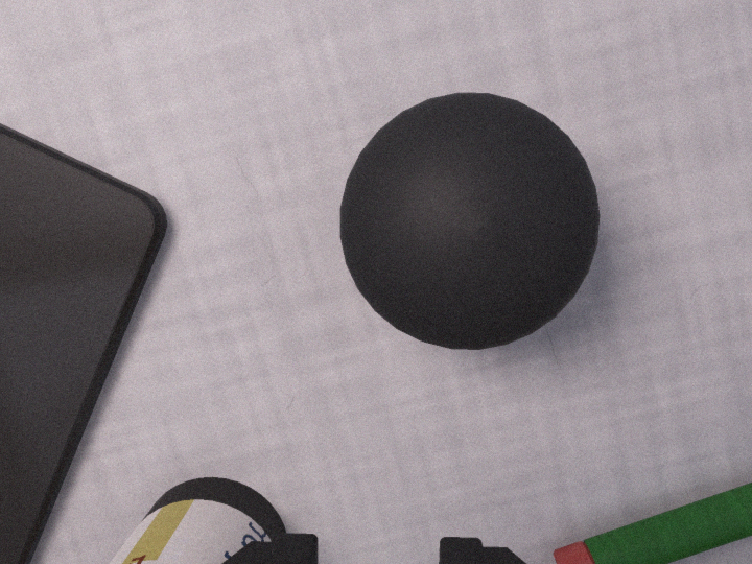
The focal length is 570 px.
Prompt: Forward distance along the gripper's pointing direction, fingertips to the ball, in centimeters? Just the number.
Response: 4.3

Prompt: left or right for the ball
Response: right

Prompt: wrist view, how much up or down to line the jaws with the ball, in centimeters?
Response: 4.8 up

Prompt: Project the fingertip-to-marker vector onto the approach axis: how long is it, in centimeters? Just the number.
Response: 9.6

